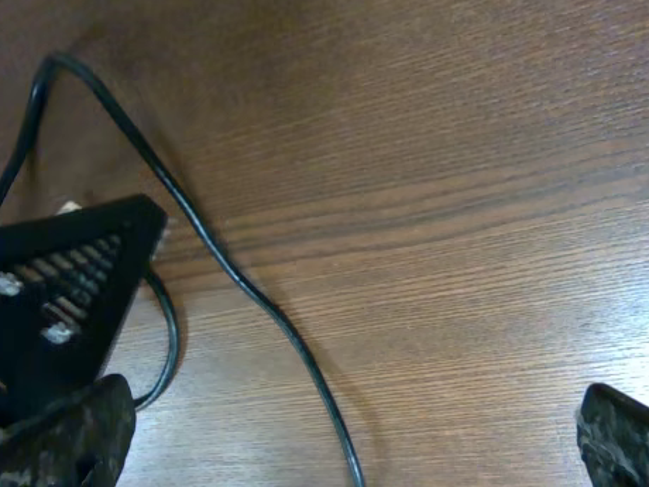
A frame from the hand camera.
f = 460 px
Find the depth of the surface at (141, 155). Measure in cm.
about 24.5 centimetres
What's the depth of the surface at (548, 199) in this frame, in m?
about 0.195 metres
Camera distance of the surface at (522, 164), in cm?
about 19.4 centimetres
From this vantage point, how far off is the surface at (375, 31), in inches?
about 7.8 inches
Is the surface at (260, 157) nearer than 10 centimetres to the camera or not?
no
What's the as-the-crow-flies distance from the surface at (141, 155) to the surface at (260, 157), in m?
about 0.065 metres
